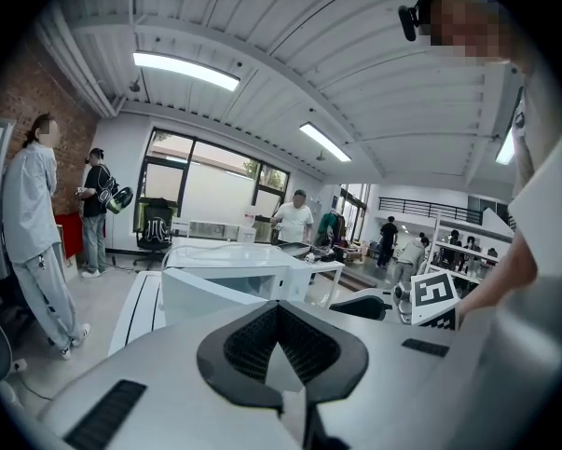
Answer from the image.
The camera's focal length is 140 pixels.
the spot at (252, 188) range from camera (metres):
3.57
point-to-point distance the spot at (192, 193)–the black chair seen at (152, 236) (metres):
1.33
the spot at (192, 193)-the black chair seen at (152, 236) closer to camera:
black chair seen at (152, 236)
